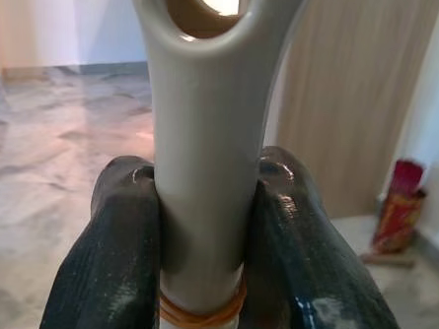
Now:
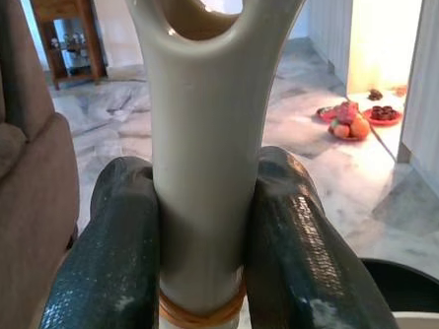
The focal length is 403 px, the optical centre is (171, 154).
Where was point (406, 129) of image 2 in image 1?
hidden
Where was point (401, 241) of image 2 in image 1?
hidden
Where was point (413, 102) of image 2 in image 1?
hidden
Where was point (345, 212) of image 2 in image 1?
hidden
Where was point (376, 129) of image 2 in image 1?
hidden
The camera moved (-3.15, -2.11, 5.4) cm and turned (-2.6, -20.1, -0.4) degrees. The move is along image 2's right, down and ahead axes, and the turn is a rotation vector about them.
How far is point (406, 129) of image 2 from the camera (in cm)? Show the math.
In image 1: hidden, so can't triangulate
Depth by eye ≈ 139.7 cm
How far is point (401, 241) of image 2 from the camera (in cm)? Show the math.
In image 1: hidden, so can't triangulate
Depth by eye ≈ 114.0 cm
